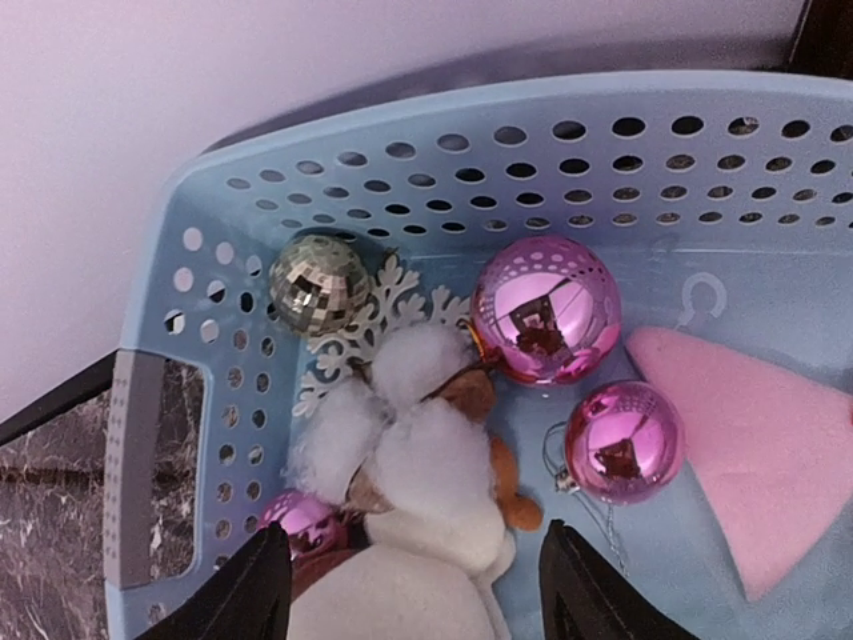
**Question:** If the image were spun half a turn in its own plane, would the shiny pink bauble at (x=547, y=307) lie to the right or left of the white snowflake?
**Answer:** Left

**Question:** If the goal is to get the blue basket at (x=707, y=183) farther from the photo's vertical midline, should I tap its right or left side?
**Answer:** Left

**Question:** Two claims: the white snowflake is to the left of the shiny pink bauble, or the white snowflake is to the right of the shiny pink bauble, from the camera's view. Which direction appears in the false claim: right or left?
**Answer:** Right

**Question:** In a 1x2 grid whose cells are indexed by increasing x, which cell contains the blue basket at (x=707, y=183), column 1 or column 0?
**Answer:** Column 1

